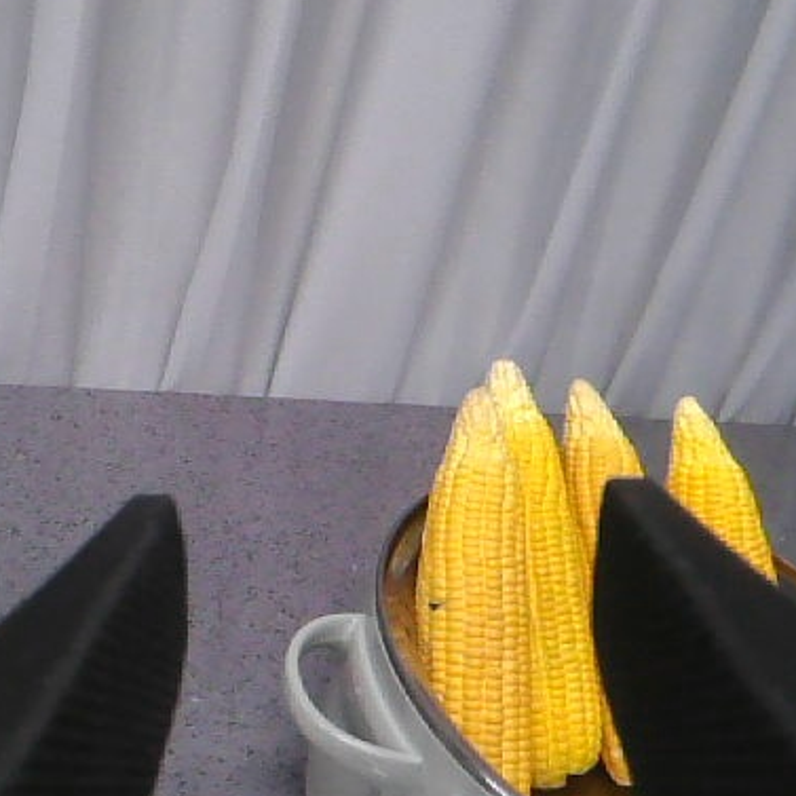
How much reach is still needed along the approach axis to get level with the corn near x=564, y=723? 23.6 centimeters
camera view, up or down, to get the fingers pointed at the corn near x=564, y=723 down
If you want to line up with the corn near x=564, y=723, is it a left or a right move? right
